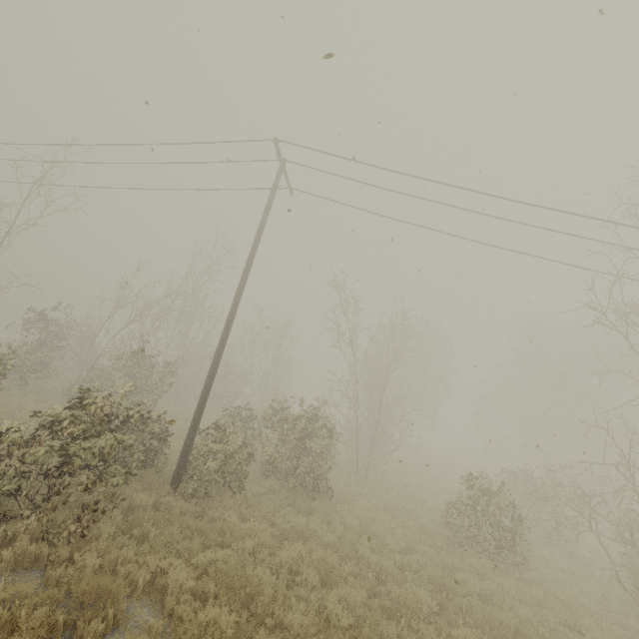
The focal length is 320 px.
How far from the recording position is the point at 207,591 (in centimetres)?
599

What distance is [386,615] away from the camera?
23.2 feet

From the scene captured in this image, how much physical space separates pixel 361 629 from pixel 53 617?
15.6 ft

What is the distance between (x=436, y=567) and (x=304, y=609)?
5338 mm

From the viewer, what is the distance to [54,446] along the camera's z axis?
6.80m

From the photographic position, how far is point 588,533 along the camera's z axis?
17.9 meters

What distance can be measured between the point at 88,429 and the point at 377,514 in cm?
1142

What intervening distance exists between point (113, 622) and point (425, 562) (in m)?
8.26

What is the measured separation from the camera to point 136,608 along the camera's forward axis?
541 cm

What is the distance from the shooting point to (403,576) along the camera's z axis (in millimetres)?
8195

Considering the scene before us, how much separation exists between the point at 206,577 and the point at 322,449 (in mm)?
7143

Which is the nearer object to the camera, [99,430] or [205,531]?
[99,430]

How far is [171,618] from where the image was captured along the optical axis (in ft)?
17.9

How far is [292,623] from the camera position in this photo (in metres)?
5.58

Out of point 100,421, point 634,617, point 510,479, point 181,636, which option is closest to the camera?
point 181,636

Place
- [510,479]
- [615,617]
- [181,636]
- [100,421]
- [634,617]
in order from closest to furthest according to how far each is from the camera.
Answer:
1. [181,636]
2. [100,421]
3. [615,617]
4. [634,617]
5. [510,479]

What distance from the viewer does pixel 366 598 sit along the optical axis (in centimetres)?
716

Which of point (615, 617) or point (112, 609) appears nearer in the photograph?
point (112, 609)

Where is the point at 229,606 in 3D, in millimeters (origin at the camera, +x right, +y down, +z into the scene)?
(-1674, 5317, 5918)

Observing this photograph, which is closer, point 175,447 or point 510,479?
point 175,447

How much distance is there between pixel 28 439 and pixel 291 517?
696cm
